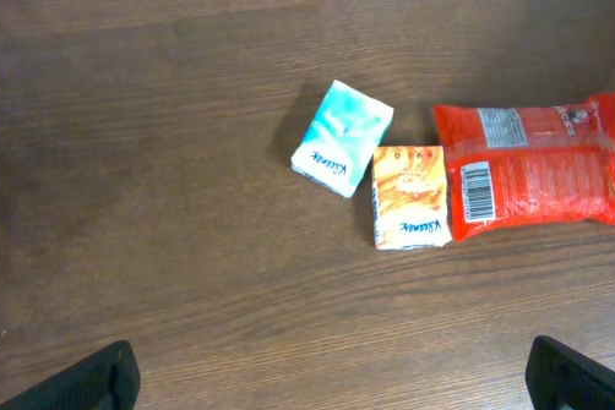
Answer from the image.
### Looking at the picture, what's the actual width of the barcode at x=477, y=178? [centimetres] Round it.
I'd put it at 2 cm.

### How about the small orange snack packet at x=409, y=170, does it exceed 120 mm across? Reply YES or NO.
NO

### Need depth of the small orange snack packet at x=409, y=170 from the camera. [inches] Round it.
Close to 12 in.

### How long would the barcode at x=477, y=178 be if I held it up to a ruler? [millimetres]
My estimate is 43 mm.

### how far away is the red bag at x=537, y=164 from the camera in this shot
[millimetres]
Roughly 295 mm from the viewpoint.

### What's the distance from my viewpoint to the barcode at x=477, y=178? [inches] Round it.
Estimated at 12 in.

